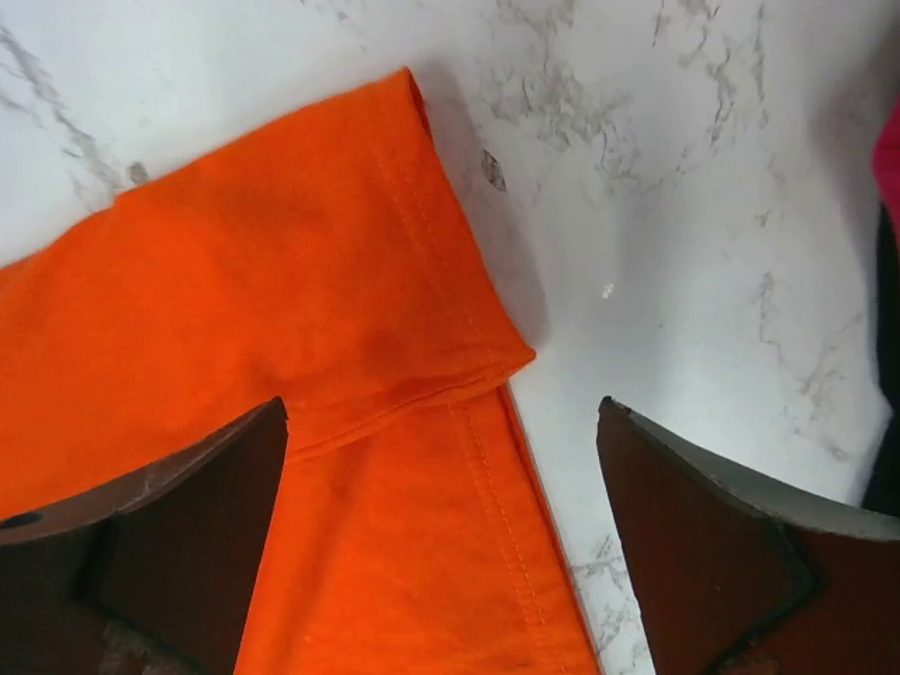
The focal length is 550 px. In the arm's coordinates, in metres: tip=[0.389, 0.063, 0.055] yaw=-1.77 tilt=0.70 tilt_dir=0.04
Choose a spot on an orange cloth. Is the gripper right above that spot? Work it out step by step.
Orange cloth: at (301, 267)
Spot straight below the gripper: (464, 378)
Offset right in the image ≈ -0.055 m
Offset up in the image ≈ 0.037 m
Image right, in the arm's axes = (cos(yaw), sin(yaw)) = (cos(-1.77), sin(-1.77)) = (-0.198, -0.980)
Image up, in the arm's axes = (-sin(yaw), cos(yaw)) = (0.980, -0.198)
Move = offset right · image right + offset up · image up = -0.055 · (-0.198, -0.980) + 0.037 · (0.980, -0.198) = (0.047, 0.047) m
Target = tip + move = (0.389, 0.063) + (0.047, 0.047) = (0.436, 0.110) m
Distance to move = √(0.047² + 0.047²) = 0.066 m
Lined up (within 0.02 m)? 0.066 ≥ 0.02, so no
